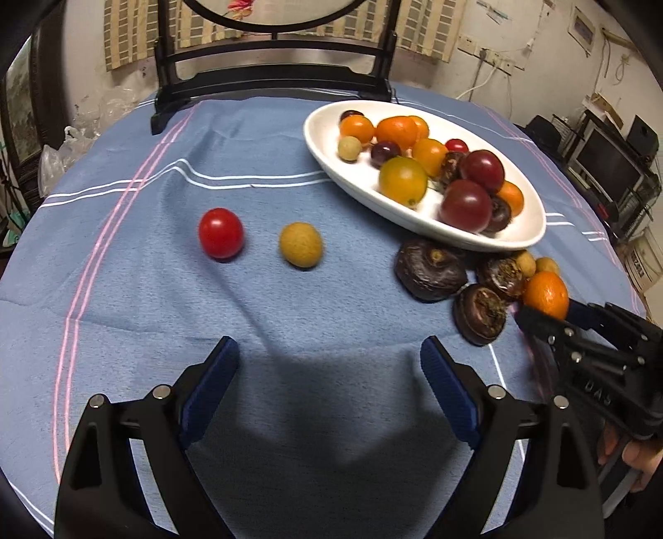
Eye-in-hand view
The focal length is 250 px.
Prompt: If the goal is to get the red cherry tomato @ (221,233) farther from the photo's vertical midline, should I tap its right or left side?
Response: Right.

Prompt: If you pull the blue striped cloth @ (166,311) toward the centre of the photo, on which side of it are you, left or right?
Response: Right.

